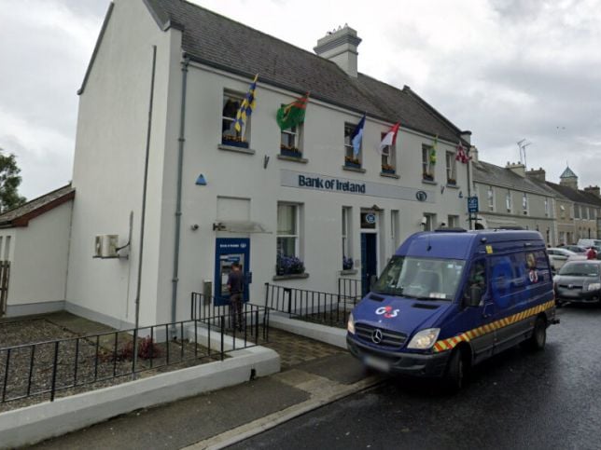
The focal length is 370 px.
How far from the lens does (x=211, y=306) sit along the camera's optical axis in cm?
971

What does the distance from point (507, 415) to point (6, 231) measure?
611 inches

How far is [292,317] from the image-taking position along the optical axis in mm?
11050

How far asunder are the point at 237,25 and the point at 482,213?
2401 cm

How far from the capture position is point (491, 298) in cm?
690

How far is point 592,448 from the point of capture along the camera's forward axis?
4333mm

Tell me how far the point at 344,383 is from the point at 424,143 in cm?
1331

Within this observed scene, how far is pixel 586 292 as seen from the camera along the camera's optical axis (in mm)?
13264

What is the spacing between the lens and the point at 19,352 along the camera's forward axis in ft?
26.5

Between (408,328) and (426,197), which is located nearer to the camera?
(408,328)

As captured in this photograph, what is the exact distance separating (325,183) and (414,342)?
776 centimetres

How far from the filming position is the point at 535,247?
29.0 feet

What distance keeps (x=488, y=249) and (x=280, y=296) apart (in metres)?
6.07

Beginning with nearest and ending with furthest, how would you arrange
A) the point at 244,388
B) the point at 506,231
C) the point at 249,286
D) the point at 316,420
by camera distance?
the point at 316,420
the point at 244,388
the point at 506,231
the point at 249,286

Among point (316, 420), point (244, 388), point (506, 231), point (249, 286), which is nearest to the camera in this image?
point (316, 420)

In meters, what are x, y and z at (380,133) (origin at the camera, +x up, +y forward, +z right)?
(3.65, 14.87, 3.19)

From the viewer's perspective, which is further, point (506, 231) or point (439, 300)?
point (506, 231)

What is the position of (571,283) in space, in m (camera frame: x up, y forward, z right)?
(-2.18, 13.73, 10.05)

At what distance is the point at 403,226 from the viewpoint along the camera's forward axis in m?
15.2

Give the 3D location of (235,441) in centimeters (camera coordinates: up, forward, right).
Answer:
(-266, 459, -80)

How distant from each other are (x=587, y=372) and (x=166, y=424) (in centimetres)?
733

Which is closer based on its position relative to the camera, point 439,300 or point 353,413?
point 353,413

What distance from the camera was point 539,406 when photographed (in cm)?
547
